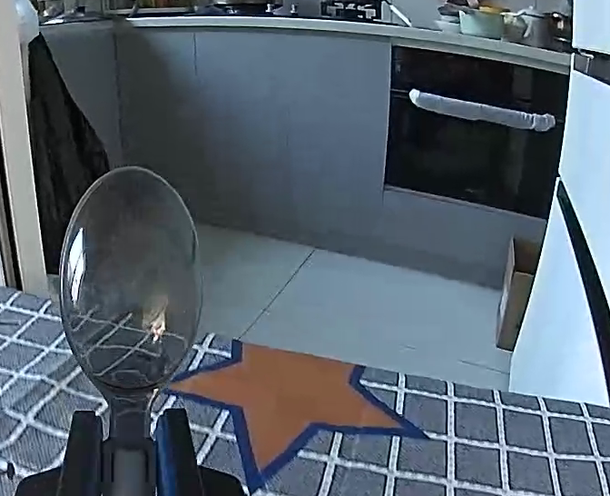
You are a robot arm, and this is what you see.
What's the z-distance of the point at [103, 474] from the camera? [m]

0.10

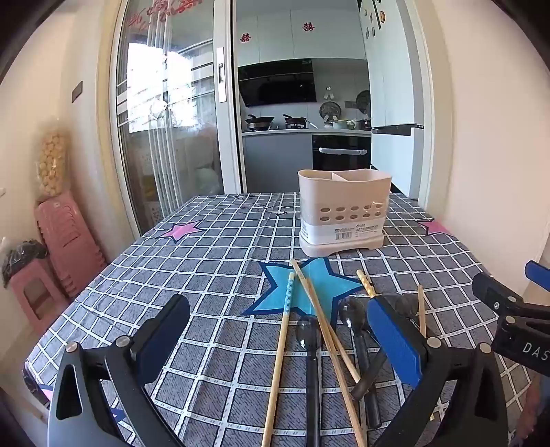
What's the z-distance of the point at [125, 132] from the camera? [m]

0.74

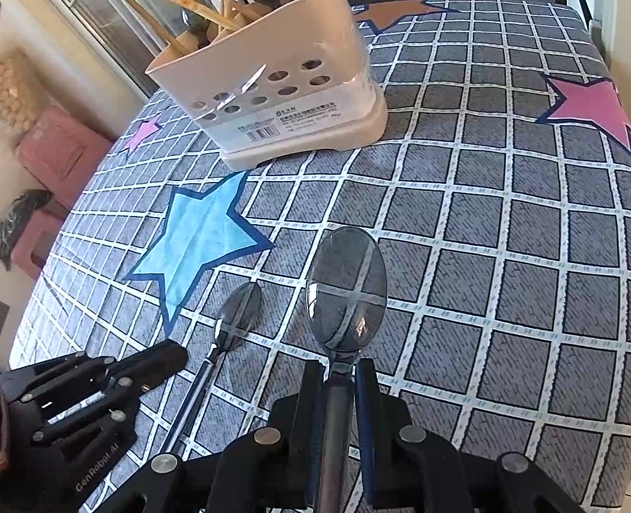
What's the z-distance of the point at [172, 275] from the camera? [m]

0.28

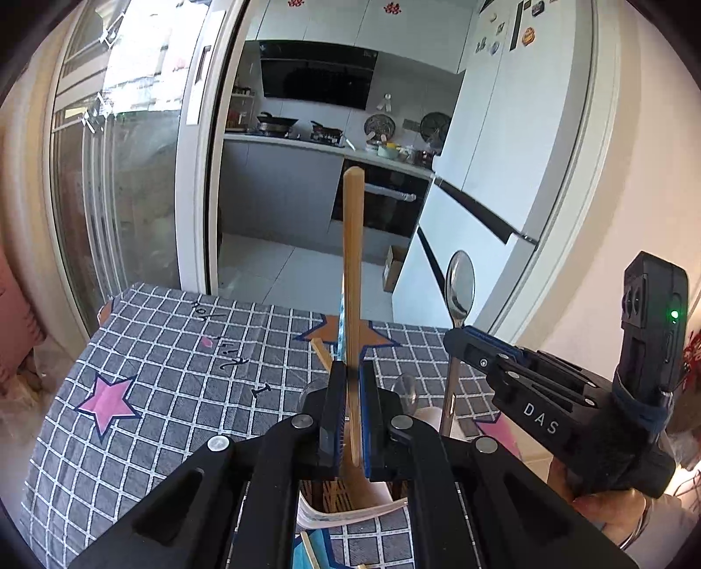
What's the z-distance of the point at [353, 520] from the camera? [m]

0.22

